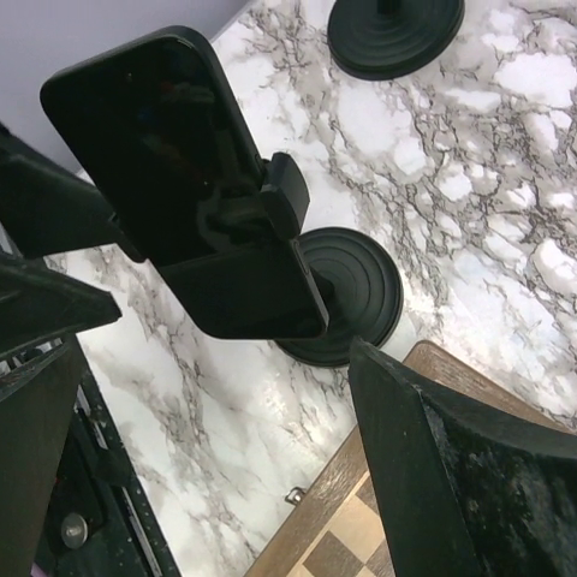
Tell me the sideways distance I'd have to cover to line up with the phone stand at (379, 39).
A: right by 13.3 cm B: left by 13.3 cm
A
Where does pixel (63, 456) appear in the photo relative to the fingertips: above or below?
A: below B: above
A
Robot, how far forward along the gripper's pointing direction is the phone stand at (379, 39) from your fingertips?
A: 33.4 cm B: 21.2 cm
A
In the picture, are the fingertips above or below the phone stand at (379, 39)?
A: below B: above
A
